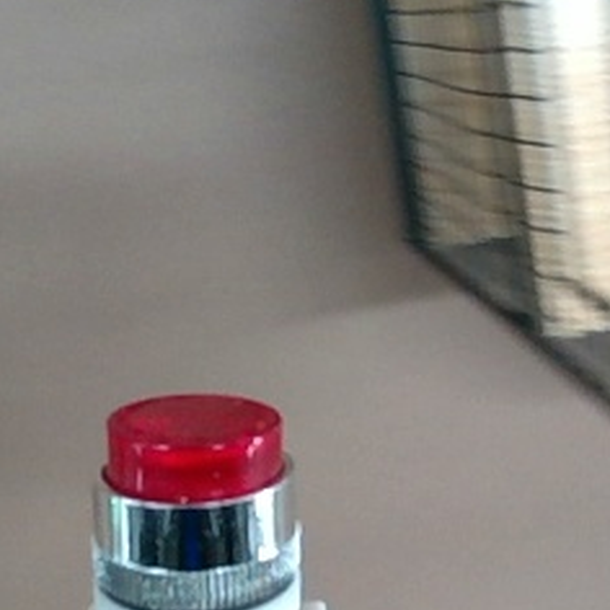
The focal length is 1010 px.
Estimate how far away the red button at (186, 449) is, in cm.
13.4
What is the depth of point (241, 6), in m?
0.428
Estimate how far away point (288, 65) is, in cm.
43.8
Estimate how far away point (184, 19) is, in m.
0.428
